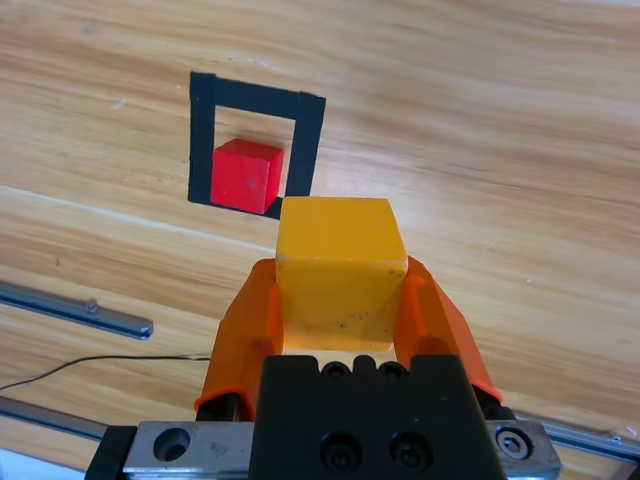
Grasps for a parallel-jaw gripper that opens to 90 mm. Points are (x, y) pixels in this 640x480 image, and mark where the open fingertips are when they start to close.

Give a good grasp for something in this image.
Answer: [[243, 218], [264, 115]]

